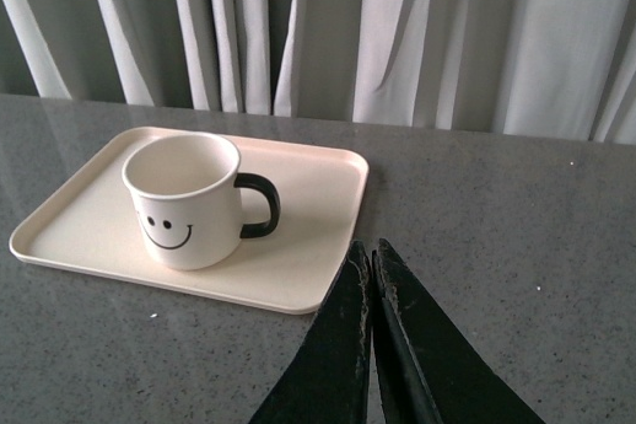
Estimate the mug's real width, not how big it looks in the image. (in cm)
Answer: 9.2cm
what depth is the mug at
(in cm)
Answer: 44.9cm
